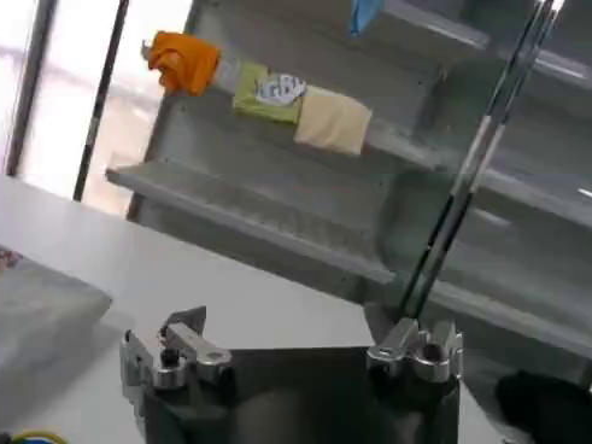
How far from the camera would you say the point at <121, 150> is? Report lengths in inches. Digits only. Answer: 67.9
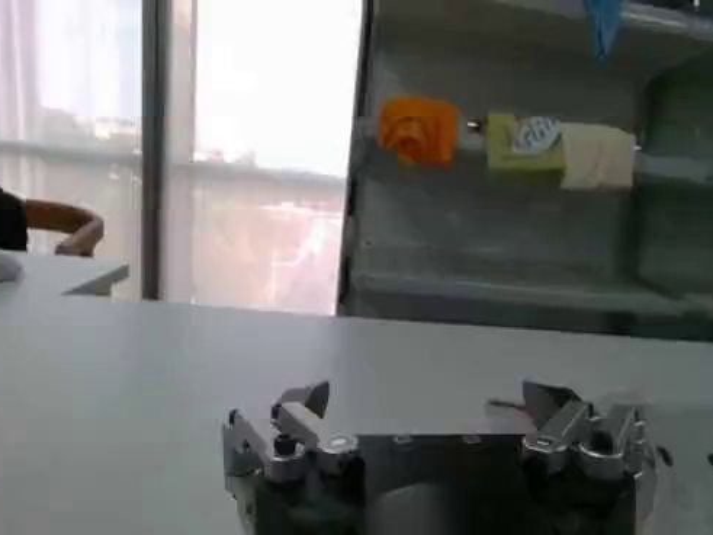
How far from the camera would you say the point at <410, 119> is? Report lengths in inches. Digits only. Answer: 43.5
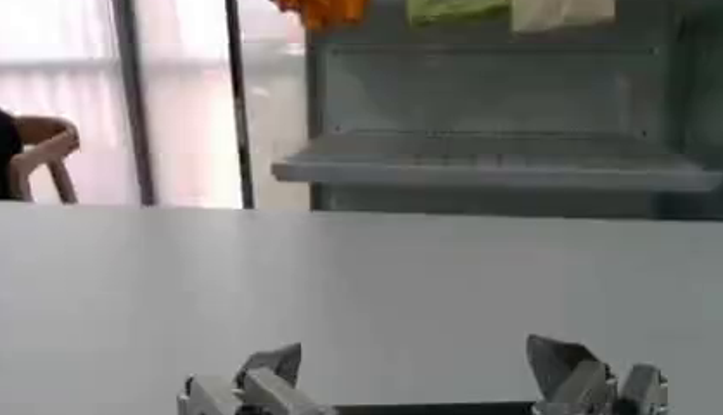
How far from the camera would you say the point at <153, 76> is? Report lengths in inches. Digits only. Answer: 76.5
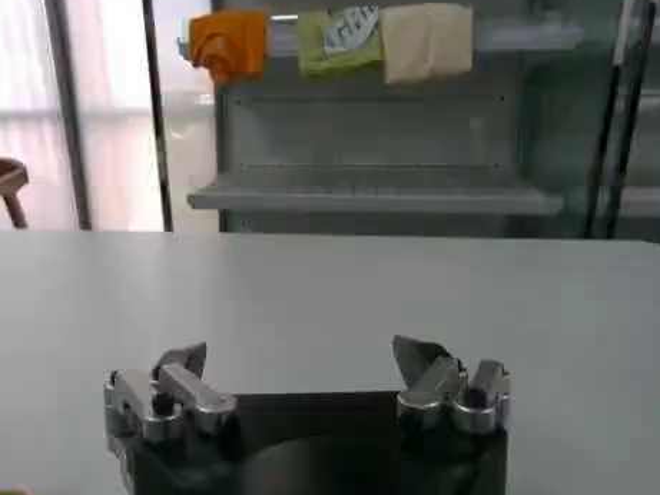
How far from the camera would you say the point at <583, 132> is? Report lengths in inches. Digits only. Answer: 42.8
